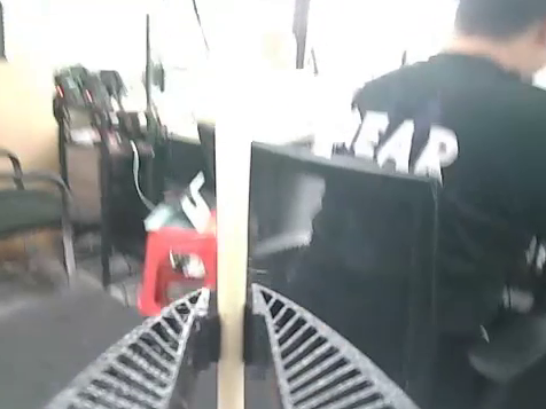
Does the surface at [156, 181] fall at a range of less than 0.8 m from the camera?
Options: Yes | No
No
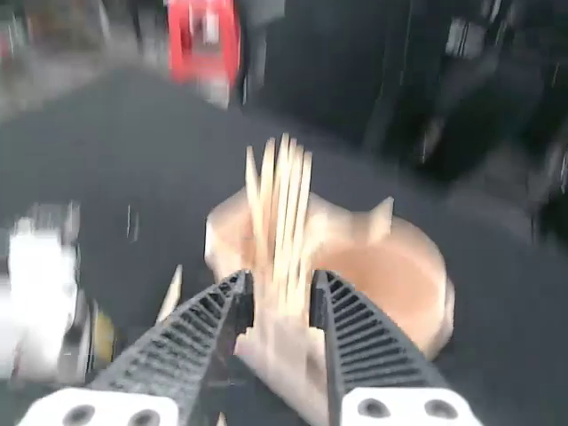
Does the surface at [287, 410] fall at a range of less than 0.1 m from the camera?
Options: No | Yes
No
